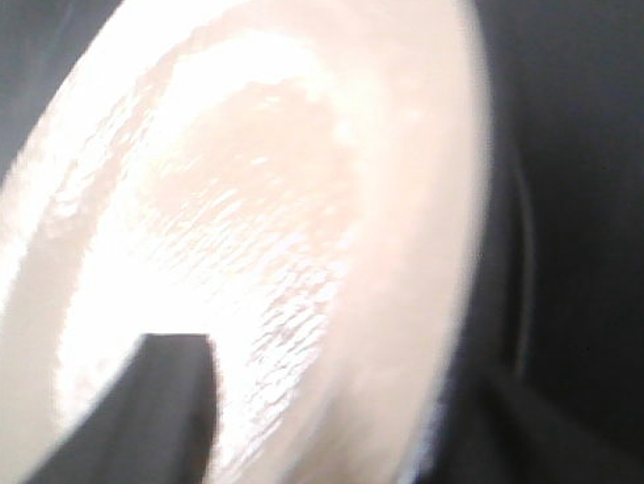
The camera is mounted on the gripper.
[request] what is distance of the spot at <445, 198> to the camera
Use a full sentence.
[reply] The spot at <445, 198> appears at a camera distance of 10.6 cm.
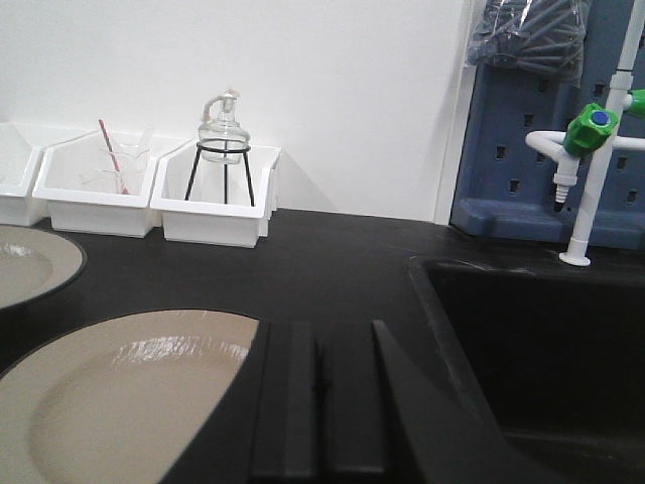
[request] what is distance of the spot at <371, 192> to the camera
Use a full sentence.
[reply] The spot at <371, 192> appears at a camera distance of 91.4 cm.
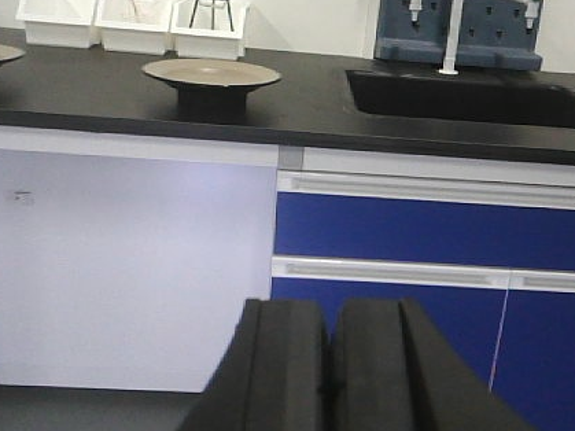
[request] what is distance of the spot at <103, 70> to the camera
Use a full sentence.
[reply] The spot at <103, 70> appears at a camera distance of 128.7 cm.
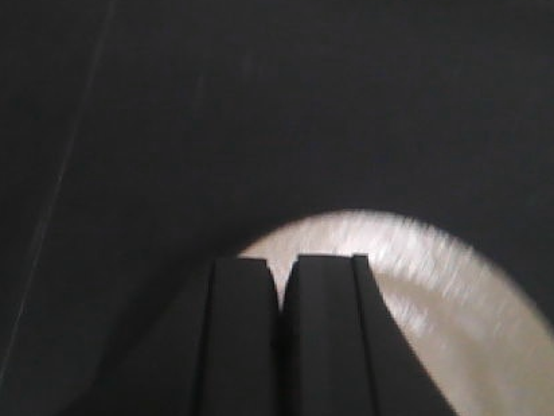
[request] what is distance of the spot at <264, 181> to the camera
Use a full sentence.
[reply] The spot at <264, 181> appears at a camera distance of 42.5 cm.
